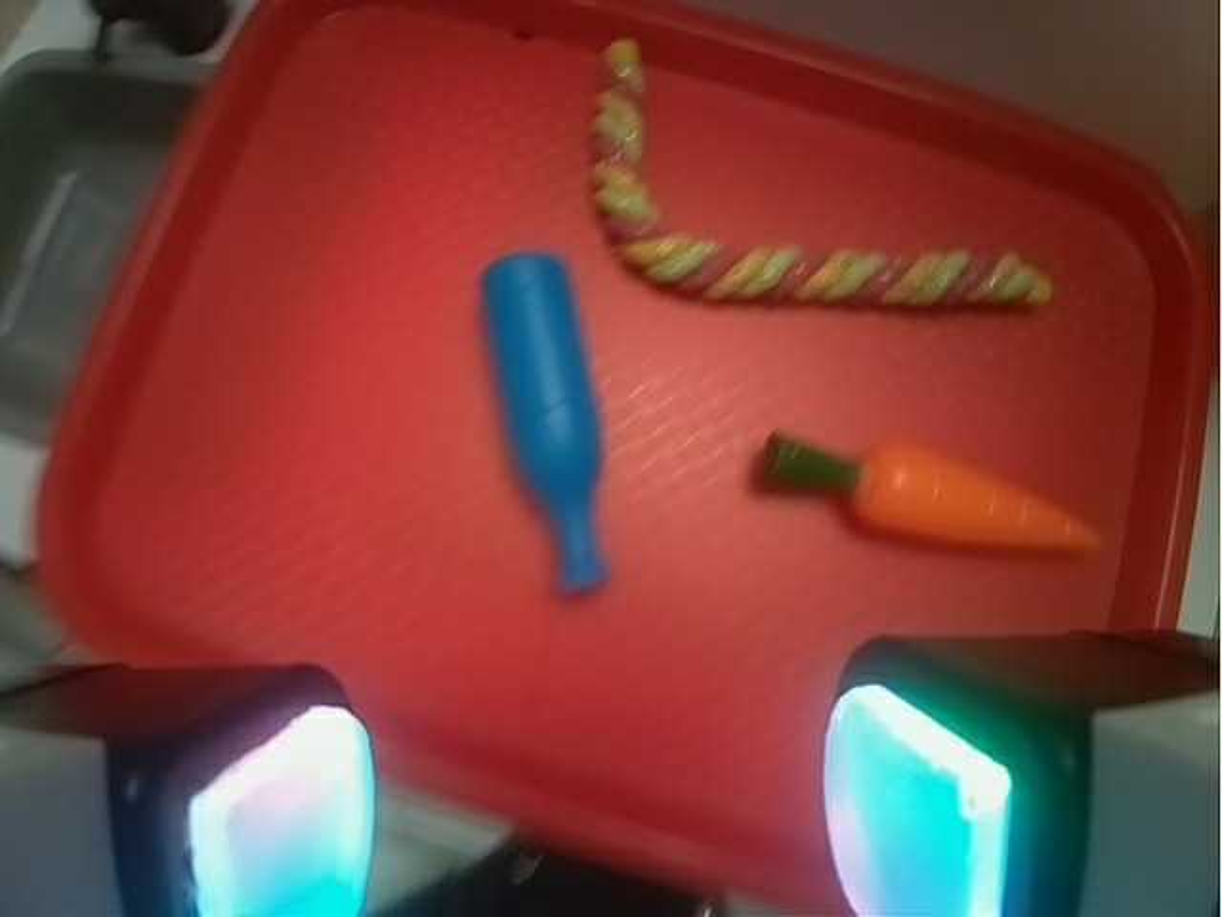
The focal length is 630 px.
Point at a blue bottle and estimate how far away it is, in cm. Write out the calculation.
Position in the image: (541, 394)
Edge pixels: (517, 255), (586, 588)
Apparent span = √((586 - 517)² + (588 - 255)²) = 340 px
Real span ≈ 10.9 cm
Depth = focal length × real span / apparent span = 630 × 10.9 / 340 = 20.2 cm
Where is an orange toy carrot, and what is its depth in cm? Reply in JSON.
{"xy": [957, 497], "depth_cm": 20.8}
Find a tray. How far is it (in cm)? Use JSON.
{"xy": [289, 383], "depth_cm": 23.6}
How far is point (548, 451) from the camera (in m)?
0.197
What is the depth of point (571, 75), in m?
0.250
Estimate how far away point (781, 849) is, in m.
0.207
